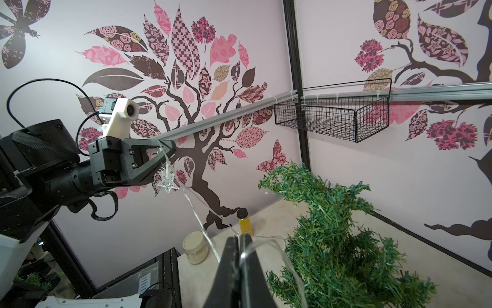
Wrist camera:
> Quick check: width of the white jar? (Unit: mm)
81 mm
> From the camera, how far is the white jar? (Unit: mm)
621 mm
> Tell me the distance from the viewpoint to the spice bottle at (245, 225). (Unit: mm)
671 mm
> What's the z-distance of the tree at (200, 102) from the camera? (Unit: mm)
667 mm
